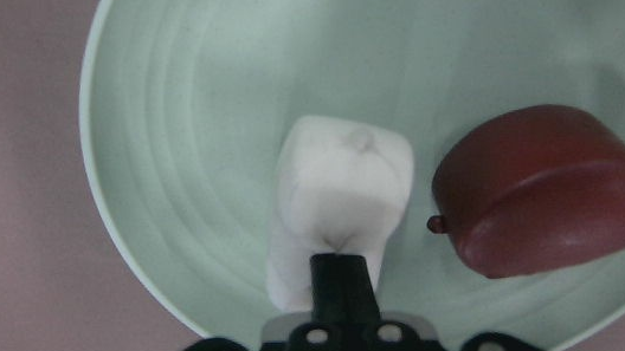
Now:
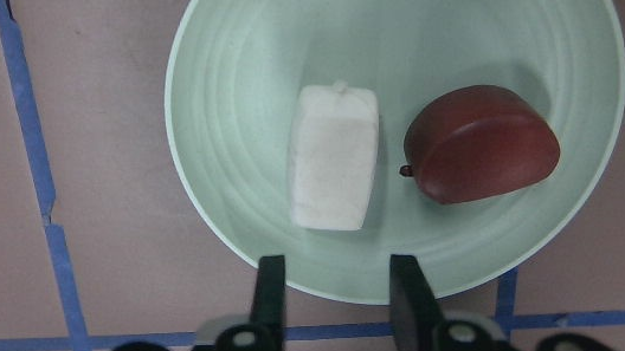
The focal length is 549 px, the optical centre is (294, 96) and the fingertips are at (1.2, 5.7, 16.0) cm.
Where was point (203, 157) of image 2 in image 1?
[143, 191]
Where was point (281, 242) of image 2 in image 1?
[262, 309]
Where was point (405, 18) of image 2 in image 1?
[450, 3]
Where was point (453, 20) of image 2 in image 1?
[520, 9]
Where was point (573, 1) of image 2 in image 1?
out of view
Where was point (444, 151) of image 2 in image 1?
[499, 210]
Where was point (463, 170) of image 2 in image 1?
[524, 236]
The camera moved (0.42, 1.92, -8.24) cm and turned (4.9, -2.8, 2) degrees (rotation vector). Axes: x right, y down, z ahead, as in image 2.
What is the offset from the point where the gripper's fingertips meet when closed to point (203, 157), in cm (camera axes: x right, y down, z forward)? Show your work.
Match in image 1: (143, 191)
Lens distortion: small
Corrected for the turn = (143, 191) rotated by (-4.9, 2.8, -2) degrees = (173, 244)
Disparity in y = 244 − 157 = 87 px
Pixels from centre = 244 − 96 = 148 px
Depth = (focal length × move down − pixels from centre × move ahead) / disparity = (549 × 1.92 − 148 × (-8.24)) / 87 = (1054.08 − (-1219.52)) / 87 = 2273.6 / 87 = 26.1 cm
Right of the camera = (x − centre x) × depth / focal length = (203 − 294) × 26.1 / 549 = -4.3 cm
Down from the camera = (y − centre y) × depth / focal length = (157 − 96) × 26.1 / 549 = 2.9 cm
Offset = (right, down, depth) − fingertips = (-4.3, 2.9, 26.1) − (1.2, 5.7, 16.0) = (-5.5, -2.8, 10.1) cm
Is that point where the fingertips would close? no
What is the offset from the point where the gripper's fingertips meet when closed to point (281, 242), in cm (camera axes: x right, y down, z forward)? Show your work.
Match in image 1: (262, 309)
Lens distortion: small
Corrected for the turn = (262, 309) rotated by (-4.9, 2.8, -2) degrees = (297, 365)
Disparity in y = 365 − 242 = 123 px
Pixels from centre = 365 − 96 = 269 px
Depth = (focal length × move down − pixels from centre × move ahead) / disparity = (549 × 1.92 − 269 × (-8.24)) / 123 = (1054.08 − (-2216.56)) / 123 = 3270.64 / 123 = 26.6 cm
Right of the camera = (x − centre x) × depth / focal length = (281 − 294) × 26.6 / 549 = -0.6 cm
Down from the camera = (y − centre y) × depth / focal length = (242 − 96) × 26.6 / 549 = 7.1 cm
Offset = (right, down, depth) − fingertips = (-0.6, 7.1, 26.6) − (1.2, 5.7, 16.0) = (-1.8, 1.4, 10.6) cm
Is that point where the fingertips would close? no
